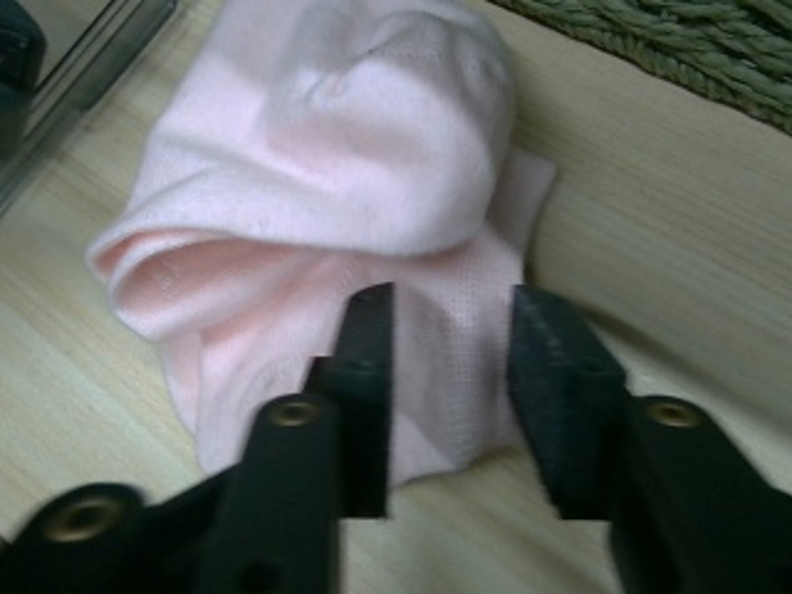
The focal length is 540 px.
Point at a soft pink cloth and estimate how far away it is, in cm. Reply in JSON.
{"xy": [330, 162], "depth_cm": 10.4}
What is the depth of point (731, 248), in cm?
11.8
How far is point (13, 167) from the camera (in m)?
0.147
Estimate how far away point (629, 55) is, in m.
0.125
